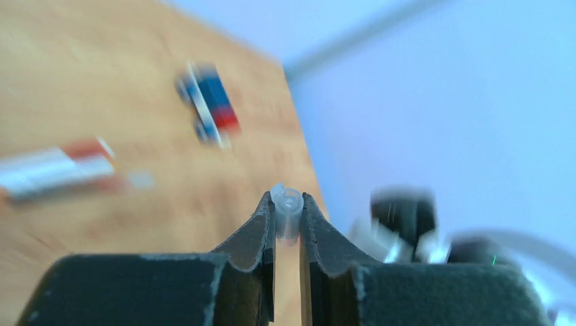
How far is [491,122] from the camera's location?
2.076ft

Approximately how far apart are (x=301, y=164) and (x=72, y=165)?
1.600 ft

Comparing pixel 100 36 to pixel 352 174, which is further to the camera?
pixel 352 174

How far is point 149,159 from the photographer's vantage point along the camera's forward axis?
1.159 feet

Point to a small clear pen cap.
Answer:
[288,206]

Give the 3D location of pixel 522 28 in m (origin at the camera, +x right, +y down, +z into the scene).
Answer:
(0.477, -0.286, 0.604)

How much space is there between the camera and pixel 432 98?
68.6 cm

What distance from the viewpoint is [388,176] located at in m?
0.73

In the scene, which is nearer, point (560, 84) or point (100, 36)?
point (100, 36)

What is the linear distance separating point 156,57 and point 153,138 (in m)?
0.13

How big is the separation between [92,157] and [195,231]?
14.9cm

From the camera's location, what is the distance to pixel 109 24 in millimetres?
362

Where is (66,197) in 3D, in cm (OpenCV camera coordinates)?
(-20.8, 3.0, 26.6)

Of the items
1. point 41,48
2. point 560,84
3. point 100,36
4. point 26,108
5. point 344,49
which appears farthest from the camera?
point 344,49

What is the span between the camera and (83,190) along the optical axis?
28.0cm

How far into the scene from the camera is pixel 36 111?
0.27 metres

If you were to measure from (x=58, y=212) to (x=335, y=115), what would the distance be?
651 millimetres

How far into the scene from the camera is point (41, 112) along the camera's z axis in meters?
0.27
